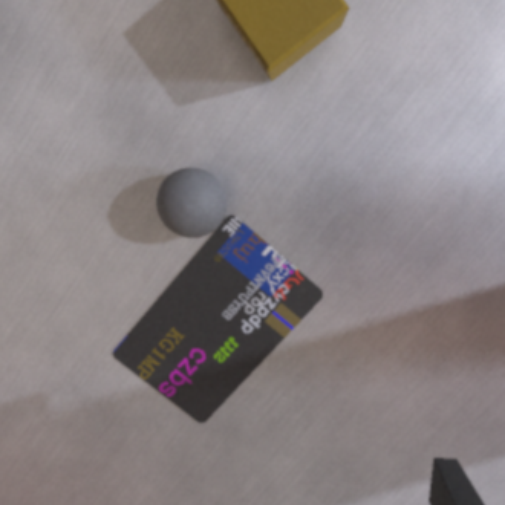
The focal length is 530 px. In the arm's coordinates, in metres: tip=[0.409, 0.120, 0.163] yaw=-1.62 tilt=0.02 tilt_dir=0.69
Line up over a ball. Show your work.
Ball: at (192, 202)
Where the gripper would land: (238, 307)
Error right in the picture ≈ -0.014 m
Error up in the picture ≈ 0.048 m
Picture right, in the arm's axes = (cos(yaw), sin(yaw)) = (cos(-1.62), sin(-1.62)) = (-0.049, -0.999)
Picture up, in the arm's axes = (-sin(yaw), cos(yaw)) = (0.999, -0.049)
Move = error right × picture right + error up × picture up = -0.014 × (-0.049, -0.999) + 0.048 × (0.999, -0.049) = (0.049, 0.012) m
New position = tip + move = (0.409, 0.120) + (0.049, 0.012) = (0.458, 0.132) m
Length of the move = √(0.049² + 0.012²) = 0.050 m
Lined up before the move (within 0.02 m)? 0.050 ≥ 0.02, so no
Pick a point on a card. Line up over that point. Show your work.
Card: at (218, 320)
Where the gripper would land: (238, 307)
Error right in the picture ≈ -0.010 m
Error up in the picture ≈ -0.006 m
Picture right, in the arm's axes = (cos(yaw), sin(yaw)) = (cos(-1.62), sin(-1.62)) = (-0.049, -0.999)
Picture up, in the arm's axes = (-sin(yaw), cos(yaw)) = (0.999, -0.049)
Move = error right × picture right + error up × picture up = -0.010 × (-0.049, -0.999) + (-0.006) × (0.999, -0.049) = (-0.006, 0.010) m
New position = tip + move = (0.409, 0.120) + (-0.006, 0.010) = (0.403, 0.130) m
Length of the move = √((-0.006)² + 0.010²) = 0.012 m
Lined up before the move (within 0.02 m)? 0.012 < 0.02, so yes
